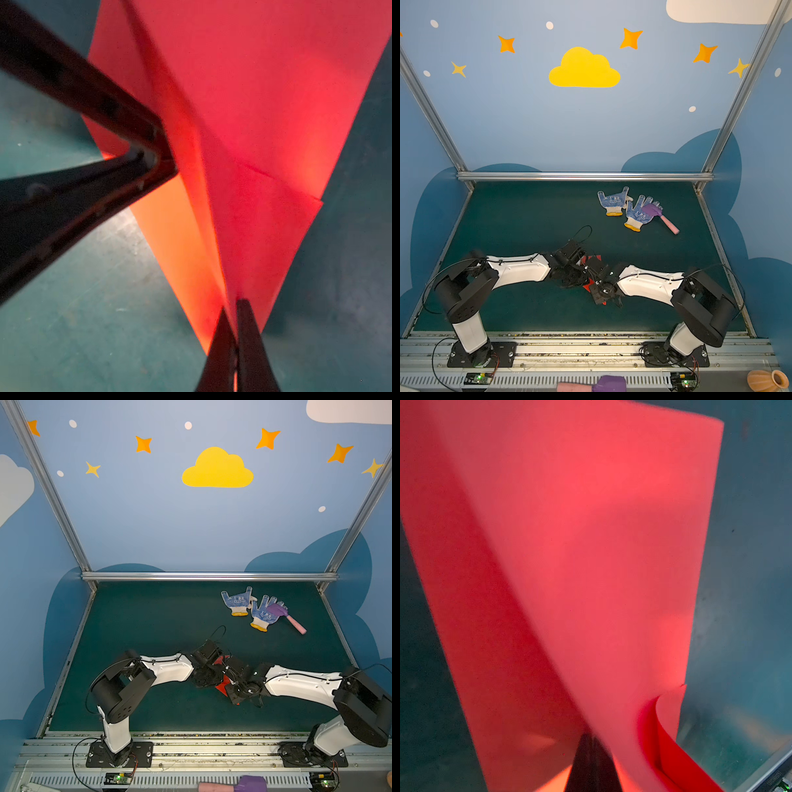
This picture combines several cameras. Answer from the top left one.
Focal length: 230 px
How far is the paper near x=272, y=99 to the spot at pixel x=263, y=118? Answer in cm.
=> 0.7 centimeters
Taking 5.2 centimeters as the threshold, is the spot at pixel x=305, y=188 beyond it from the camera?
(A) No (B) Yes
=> B
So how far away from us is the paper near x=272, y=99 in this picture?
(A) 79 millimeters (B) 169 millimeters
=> A
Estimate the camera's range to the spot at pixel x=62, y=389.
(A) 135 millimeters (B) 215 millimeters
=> A
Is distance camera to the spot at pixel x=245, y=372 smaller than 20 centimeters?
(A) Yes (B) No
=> A
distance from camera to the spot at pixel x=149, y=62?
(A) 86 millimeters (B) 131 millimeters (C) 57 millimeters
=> A
